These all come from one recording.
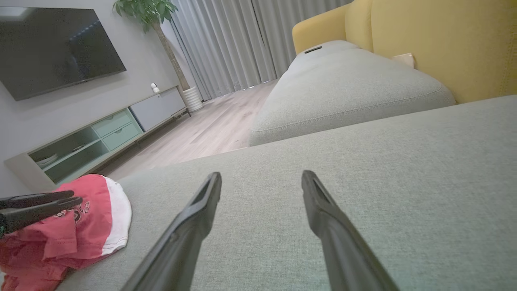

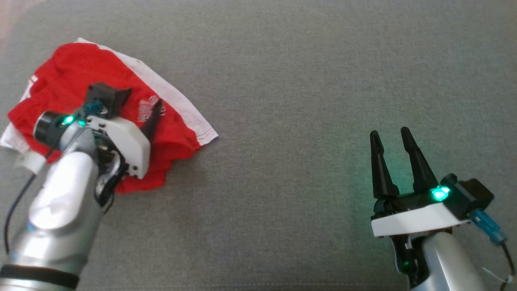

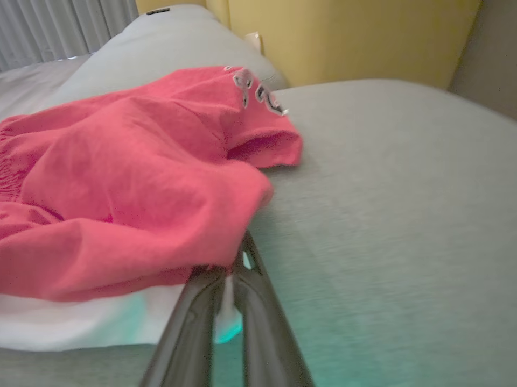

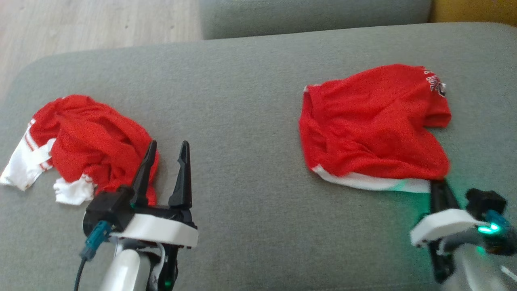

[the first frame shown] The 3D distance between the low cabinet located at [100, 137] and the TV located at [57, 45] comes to 102.0 cm.
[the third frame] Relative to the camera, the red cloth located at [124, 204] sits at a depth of 10.4 cm.
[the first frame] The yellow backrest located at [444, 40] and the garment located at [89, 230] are 85.6 cm apart.
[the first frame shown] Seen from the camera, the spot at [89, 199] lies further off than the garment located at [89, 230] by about 5.3 cm.
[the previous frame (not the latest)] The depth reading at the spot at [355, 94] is 35.6 cm.
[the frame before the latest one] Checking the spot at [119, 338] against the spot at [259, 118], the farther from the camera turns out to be the spot at [259, 118].
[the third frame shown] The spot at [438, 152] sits 23.4 cm from the camera.
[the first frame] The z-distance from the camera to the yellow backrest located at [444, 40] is 49.7 cm.
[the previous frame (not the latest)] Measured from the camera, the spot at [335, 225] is 16.9 cm away.
